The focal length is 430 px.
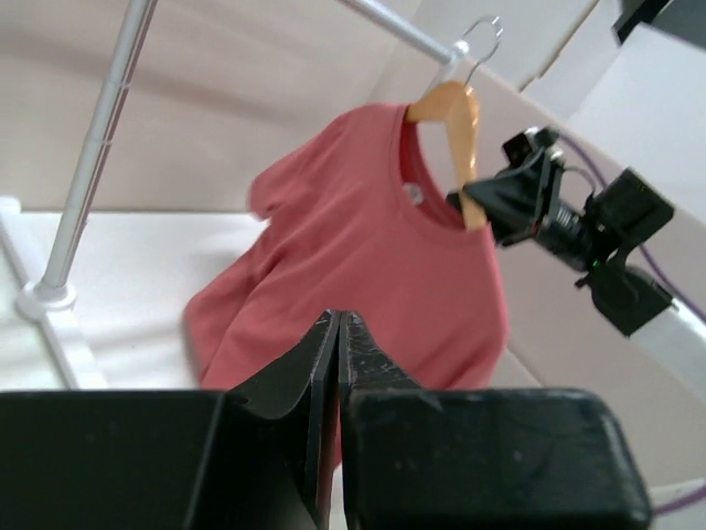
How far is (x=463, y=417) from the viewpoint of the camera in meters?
0.032

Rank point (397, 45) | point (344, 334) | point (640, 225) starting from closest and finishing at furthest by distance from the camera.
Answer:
1. point (344, 334)
2. point (640, 225)
3. point (397, 45)

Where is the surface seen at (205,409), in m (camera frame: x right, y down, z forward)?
(-0.012, 0.011, 0.033)

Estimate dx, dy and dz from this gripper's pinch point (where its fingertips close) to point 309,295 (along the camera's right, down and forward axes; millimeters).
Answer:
(-54, 15, 405)

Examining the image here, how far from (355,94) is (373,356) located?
0.919 metres

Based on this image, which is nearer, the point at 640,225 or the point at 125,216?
the point at 640,225

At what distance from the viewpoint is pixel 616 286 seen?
0.464m

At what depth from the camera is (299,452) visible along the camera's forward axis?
52mm

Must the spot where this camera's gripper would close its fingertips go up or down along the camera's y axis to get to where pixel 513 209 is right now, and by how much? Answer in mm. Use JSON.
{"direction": "up", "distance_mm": 79}

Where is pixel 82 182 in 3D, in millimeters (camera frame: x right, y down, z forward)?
(-282, -91, 440)

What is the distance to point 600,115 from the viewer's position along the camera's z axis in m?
1.748

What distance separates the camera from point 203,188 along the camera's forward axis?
32.42 inches

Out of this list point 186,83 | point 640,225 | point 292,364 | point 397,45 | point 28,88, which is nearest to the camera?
point 292,364

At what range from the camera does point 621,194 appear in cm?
46.0

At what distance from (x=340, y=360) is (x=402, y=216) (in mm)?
400

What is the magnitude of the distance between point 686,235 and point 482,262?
0.472 meters

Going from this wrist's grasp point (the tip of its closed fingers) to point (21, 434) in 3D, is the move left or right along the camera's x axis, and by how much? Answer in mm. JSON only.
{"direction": "left", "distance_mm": 19}

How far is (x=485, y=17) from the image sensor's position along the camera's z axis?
1011 mm

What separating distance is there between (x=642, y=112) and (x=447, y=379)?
1740 mm

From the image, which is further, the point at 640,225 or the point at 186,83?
the point at 186,83

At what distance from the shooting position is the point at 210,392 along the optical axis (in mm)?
34

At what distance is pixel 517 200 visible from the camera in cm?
43.8

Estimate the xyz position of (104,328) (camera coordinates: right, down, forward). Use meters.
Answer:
(-0.331, 0.075, 0.562)

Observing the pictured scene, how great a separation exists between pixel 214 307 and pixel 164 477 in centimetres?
65.1

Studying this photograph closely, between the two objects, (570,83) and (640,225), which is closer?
(640,225)

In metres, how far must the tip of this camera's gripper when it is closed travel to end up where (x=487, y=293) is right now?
0.301

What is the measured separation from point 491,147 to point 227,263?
1.801 feet
